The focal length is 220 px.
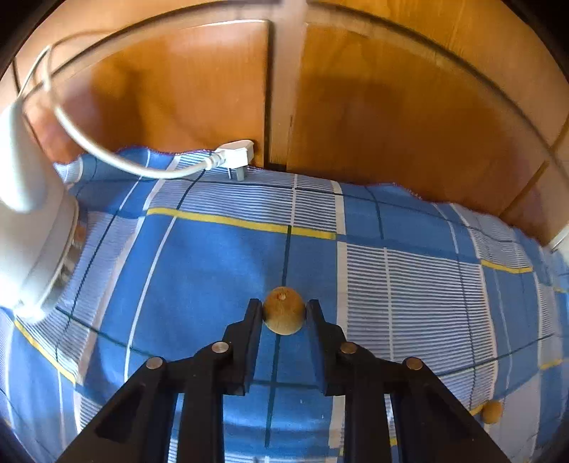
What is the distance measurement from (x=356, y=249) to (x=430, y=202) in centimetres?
13.6

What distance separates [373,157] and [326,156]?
0.051m

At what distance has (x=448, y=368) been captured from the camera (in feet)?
0.379

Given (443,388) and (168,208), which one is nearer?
(443,388)

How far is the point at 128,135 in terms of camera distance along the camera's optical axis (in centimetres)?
17.6

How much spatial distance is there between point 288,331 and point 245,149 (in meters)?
0.148

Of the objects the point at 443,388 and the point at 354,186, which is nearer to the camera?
the point at 443,388

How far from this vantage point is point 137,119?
160mm

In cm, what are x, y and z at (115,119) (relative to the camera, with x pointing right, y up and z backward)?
(-18.3, 14.1, -15.4)

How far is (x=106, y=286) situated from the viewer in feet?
0.407

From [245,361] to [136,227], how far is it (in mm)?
149

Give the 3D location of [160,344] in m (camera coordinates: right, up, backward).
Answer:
(-0.075, -0.059, -0.110)

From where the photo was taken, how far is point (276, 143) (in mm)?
197

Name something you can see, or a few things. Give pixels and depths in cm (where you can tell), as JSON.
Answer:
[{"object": "small yellow-brown round fruit", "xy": [283, 311], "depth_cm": 11.2}, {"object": "white appliance", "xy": [32, 235]}, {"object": "blue checked cloth", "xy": [213, 271], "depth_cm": 14.2}]

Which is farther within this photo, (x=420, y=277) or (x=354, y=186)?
(x=354, y=186)

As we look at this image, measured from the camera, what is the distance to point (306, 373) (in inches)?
4.53

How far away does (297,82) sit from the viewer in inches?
5.57

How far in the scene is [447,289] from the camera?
15.0 centimetres
